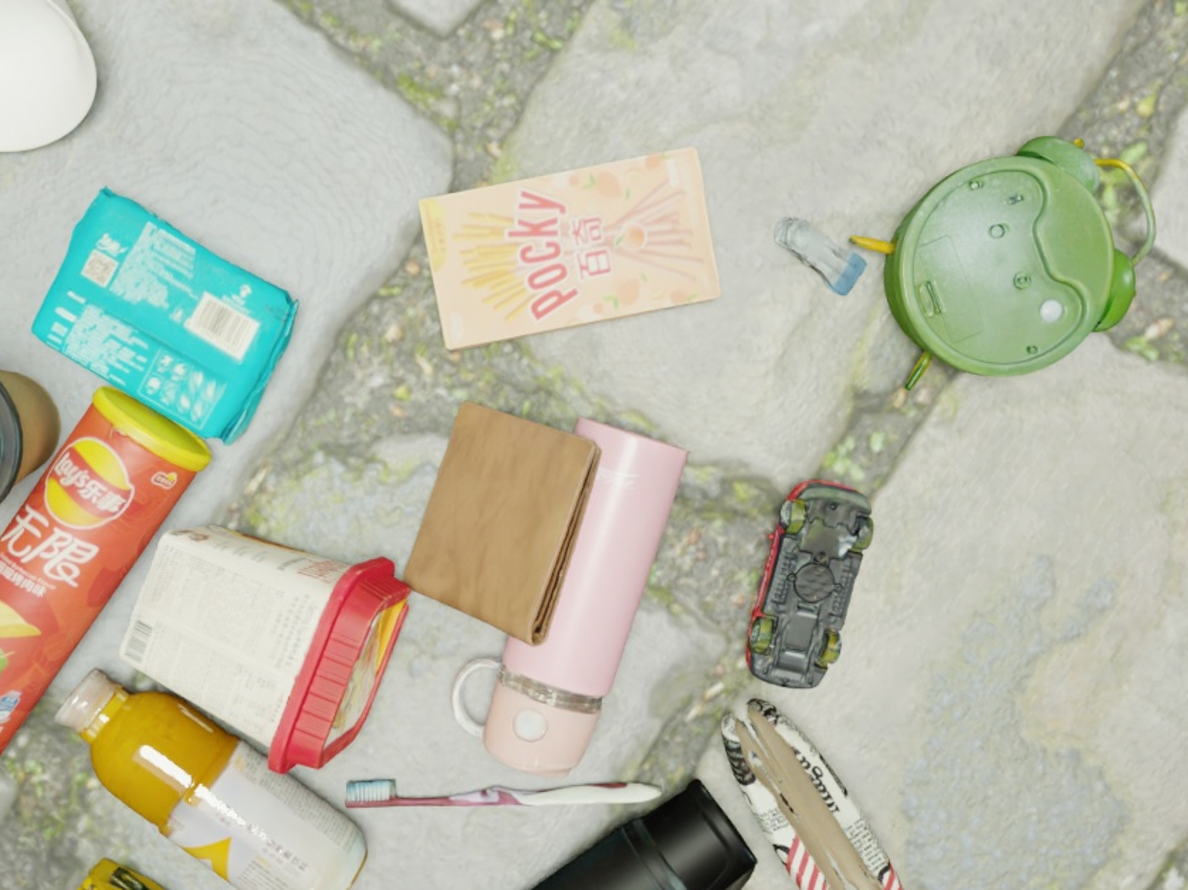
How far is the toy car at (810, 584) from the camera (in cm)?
74.4
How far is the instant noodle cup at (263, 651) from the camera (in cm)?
71.1
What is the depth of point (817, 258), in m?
0.72
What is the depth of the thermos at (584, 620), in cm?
73.5
